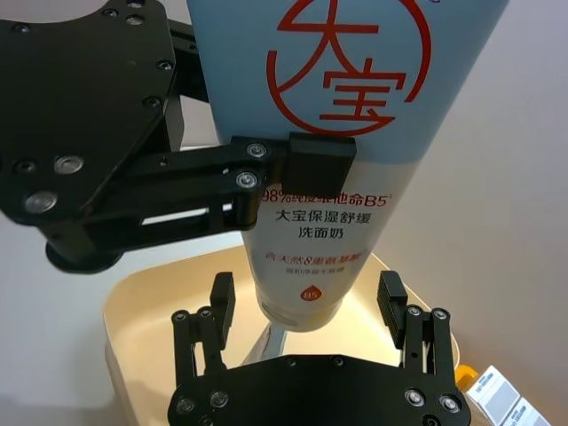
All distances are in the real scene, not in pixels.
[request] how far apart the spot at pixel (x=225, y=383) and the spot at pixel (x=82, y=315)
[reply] It comes to 35.0cm.
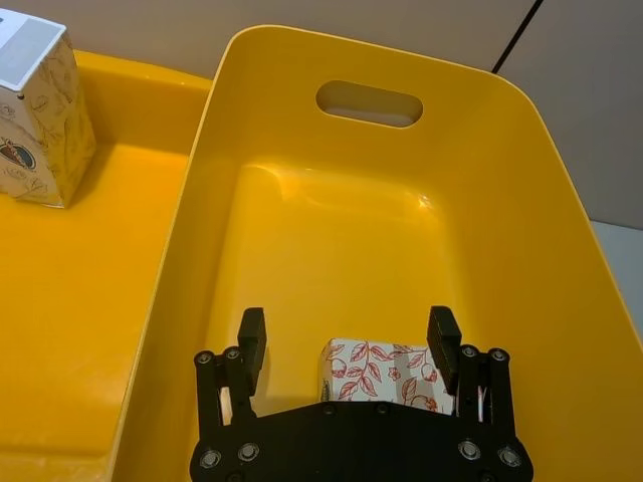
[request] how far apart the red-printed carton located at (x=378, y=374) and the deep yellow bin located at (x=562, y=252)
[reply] It comes to 12.4cm.
